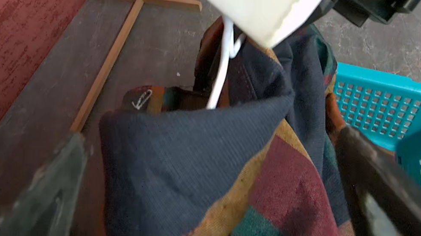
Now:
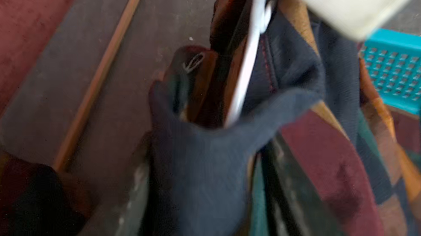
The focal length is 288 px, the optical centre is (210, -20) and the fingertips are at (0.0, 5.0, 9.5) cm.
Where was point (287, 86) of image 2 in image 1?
[260, 99]
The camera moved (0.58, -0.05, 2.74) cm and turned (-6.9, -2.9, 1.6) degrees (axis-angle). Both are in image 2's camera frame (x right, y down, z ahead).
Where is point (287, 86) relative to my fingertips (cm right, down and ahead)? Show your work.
In image 1: (260, 99)
Lens distortion: small
Without the rotation = (260, 99) rotated by (6.9, 2.9, -1.6) degrees = (276, 60)
Parallax in y = 60 - 86 = -26 px
Pixels from centre = 60 - (-20) = 80 px
Depth = (focal length * move down - pixels from centre * move ahead) / parallax = (288 * (-0.05) - 80 * 2.74) / (-26) = (-14.4 - 219.2) / (-26) = -233.6 / (-26) = 9.0 cm
Right of the camera: about 2.4 cm
Down from the camera: about 3.1 cm
From the fingertips = (right, down, depth) - fingertips = (2.4, 3.1, 9.0) - (0.0, 5.0, 9.5) = (2.4, -1.9, -0.5) cm
If I closed now, would that point be between the fingertips? no
